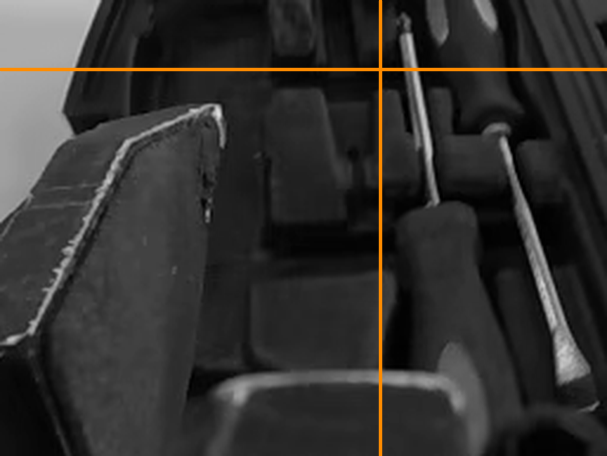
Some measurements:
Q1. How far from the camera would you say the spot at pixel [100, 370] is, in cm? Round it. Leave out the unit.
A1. 7

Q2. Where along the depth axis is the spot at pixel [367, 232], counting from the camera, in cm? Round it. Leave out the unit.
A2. 25

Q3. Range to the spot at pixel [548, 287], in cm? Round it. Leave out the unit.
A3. 23

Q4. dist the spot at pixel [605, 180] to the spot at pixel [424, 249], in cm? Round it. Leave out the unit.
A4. 5

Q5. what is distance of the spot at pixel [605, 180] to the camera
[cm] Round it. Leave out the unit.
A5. 24

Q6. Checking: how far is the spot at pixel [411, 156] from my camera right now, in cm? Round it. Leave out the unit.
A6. 26

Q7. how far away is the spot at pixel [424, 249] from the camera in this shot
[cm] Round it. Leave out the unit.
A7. 23

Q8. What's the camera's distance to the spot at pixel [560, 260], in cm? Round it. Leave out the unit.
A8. 24

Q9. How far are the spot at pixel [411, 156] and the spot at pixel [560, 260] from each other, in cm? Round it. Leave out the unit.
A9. 5

